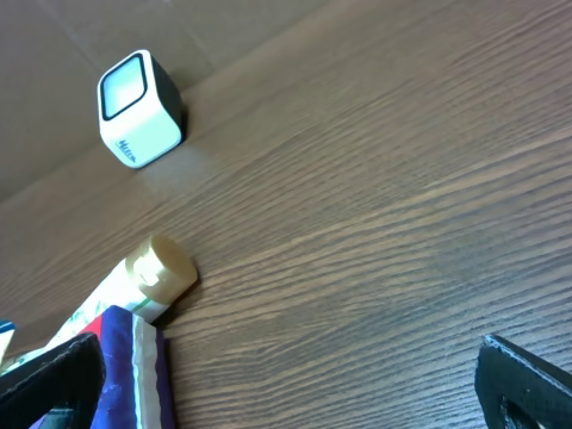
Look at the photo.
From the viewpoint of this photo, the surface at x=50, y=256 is 0.468 metres away.
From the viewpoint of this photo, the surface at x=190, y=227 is 0.350 metres away.
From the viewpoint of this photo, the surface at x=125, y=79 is 0.485 metres away.
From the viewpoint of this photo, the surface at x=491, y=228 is 0.203 metres away.
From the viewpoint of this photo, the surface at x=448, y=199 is 0.227 metres away.
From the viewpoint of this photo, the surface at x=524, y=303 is 0.173 metres away.
